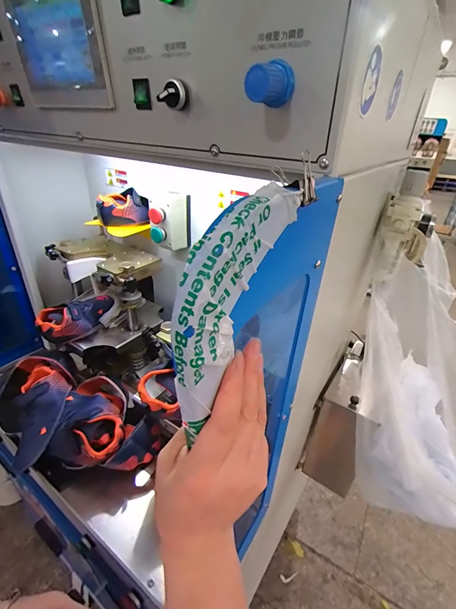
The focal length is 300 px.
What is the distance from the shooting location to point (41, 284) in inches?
36.14

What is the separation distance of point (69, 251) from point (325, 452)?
2.900 ft

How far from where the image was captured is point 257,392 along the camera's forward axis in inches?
9.19

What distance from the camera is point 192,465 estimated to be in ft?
0.674

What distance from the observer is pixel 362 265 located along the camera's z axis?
0.624 meters

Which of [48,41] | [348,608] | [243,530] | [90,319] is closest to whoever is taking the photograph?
[48,41]

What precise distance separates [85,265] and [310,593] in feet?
4.501

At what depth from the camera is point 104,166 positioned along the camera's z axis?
771mm

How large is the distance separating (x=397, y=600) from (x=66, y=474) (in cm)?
126.6

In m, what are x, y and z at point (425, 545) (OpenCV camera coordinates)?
(0.813, 0.990, 1.245)

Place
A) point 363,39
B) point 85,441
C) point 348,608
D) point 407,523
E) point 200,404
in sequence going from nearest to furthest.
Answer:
point 200,404 → point 363,39 → point 85,441 → point 348,608 → point 407,523

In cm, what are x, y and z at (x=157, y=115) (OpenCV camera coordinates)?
(-8.8, -23.6, 37.9)

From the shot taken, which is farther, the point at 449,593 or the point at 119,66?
the point at 449,593

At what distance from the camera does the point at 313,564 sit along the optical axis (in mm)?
1177

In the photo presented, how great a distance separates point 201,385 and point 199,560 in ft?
0.466

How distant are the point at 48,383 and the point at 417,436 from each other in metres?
0.790

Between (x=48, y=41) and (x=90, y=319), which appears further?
(x=90, y=319)

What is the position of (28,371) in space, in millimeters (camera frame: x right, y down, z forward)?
(-496, 166, 752)

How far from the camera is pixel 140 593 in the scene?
0.514 m

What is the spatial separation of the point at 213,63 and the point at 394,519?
1738mm

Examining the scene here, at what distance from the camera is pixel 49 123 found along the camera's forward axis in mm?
531

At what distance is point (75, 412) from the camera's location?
650mm

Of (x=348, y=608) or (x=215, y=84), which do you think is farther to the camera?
(x=348, y=608)
